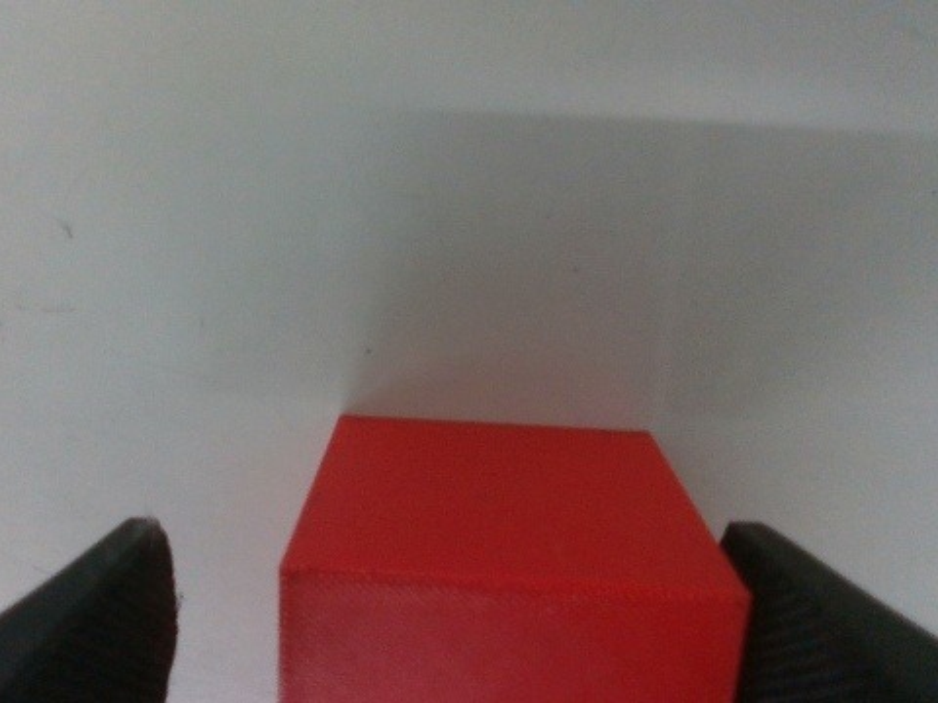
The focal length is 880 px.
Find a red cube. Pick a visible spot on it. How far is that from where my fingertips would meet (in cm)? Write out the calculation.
Where the fingertips would meet: at (441, 586), depth ≈ 11.9 cm
Red cube: at (509, 557), depth ≈ 10.2 cm
Ahead = object depth − fingertip depth = 10.2 − 11.9 = -1.7 cm
Right of the fingertips ≈ 0.7 cm
Down from the fingertips ≈ -0.8 cm
Straight-line distance = √(ahead² + right² + down²) = √((-1.7)² + 0.7² + (-0.8)²) = 2.0 cm
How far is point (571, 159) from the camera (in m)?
0.133
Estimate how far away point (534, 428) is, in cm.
14.5
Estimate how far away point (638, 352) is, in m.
0.141
